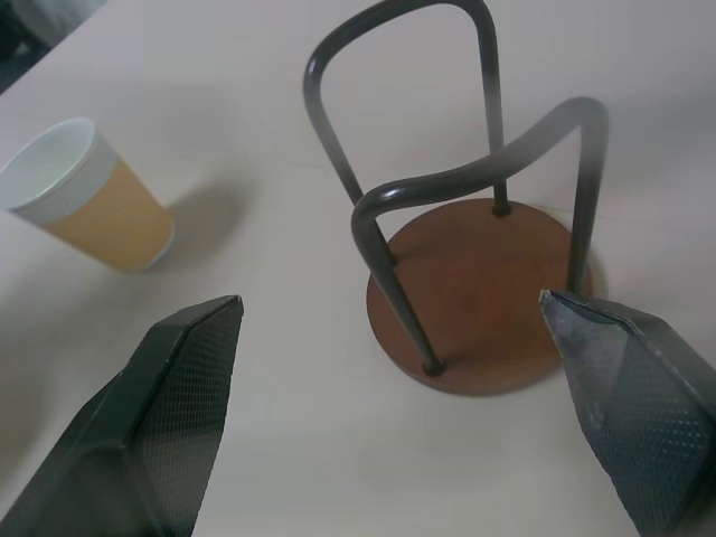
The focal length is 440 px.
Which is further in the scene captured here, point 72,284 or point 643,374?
point 72,284

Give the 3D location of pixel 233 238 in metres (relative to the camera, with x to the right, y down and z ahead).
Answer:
(-0.082, -0.020, 0.304)

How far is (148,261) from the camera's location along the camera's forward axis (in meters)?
0.307

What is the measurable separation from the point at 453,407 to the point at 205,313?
0.480 feet

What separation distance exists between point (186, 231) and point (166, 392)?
0.280 m

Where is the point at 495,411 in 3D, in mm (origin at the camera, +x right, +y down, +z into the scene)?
(61, 61, 189)

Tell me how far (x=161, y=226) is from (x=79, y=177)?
6.3cm

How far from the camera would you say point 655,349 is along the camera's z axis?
0.066 meters

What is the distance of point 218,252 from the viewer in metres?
0.302

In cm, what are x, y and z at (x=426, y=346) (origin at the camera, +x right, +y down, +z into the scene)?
(3.0, 3.2, 18.0)

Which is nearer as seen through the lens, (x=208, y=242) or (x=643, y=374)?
(x=643, y=374)

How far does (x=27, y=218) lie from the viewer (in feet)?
0.831

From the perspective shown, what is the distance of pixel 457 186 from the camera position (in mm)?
105

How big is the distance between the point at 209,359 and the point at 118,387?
0.061 ft

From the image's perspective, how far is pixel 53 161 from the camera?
0.892ft

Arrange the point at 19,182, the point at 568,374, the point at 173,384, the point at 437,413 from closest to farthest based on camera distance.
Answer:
the point at 173,384
the point at 568,374
the point at 437,413
the point at 19,182

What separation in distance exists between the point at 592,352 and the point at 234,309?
0.234 feet

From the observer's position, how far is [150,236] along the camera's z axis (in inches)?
11.70

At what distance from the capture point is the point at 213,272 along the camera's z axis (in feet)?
0.961

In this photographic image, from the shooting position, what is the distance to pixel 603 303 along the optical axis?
85 millimetres

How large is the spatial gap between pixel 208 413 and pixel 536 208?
0.661ft

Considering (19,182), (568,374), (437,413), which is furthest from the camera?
(19,182)

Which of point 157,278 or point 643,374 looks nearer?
point 643,374
